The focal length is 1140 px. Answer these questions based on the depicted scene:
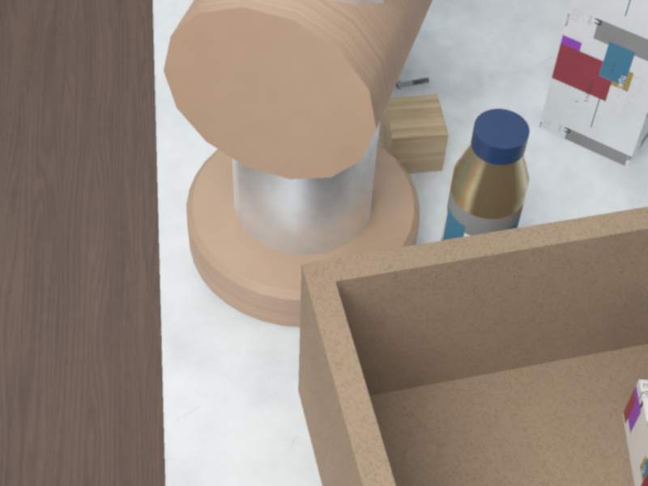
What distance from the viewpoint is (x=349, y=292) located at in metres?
0.562

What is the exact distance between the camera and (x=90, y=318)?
1.816m

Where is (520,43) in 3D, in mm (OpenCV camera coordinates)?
(145, -148, 841)

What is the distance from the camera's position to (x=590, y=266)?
0.594 meters

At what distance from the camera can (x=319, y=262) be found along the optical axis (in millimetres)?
558

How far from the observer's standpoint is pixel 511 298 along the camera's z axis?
1.970ft

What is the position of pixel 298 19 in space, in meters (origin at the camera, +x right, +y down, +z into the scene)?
(-0.011, -0.100, 0.506)

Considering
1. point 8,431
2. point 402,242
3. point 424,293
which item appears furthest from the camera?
point 8,431

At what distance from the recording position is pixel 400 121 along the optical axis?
0.736 m

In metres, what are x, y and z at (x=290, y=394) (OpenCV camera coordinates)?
(-0.019, 0.086, 0.650)

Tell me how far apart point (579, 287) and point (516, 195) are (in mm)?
62

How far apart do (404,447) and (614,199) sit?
0.237 m

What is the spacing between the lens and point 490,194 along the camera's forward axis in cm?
62.5

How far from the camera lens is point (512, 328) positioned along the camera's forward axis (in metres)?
0.625

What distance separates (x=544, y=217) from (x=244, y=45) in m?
0.288

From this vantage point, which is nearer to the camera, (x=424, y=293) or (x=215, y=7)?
(x=215, y=7)

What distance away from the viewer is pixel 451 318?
1.977 feet

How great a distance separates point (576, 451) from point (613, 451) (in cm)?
2.1

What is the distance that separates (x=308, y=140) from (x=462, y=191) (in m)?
0.113

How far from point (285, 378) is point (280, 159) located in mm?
144

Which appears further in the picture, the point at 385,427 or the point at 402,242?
the point at 402,242

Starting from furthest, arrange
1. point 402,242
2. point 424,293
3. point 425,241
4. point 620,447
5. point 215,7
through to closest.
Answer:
1. point 425,241
2. point 402,242
3. point 620,447
4. point 424,293
5. point 215,7
